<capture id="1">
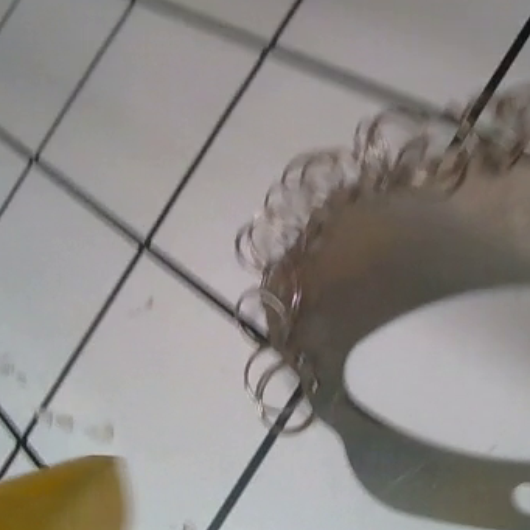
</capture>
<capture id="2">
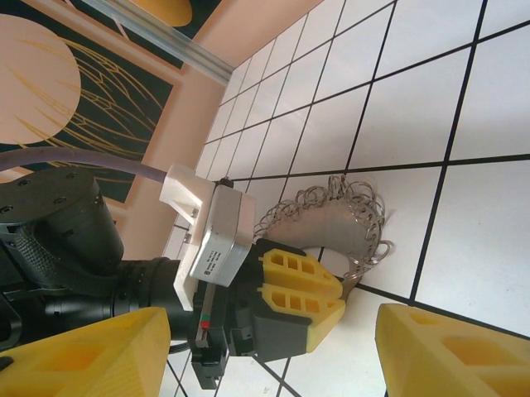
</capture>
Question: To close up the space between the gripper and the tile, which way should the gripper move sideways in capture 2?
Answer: Right.

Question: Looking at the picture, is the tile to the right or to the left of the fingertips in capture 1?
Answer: Left.

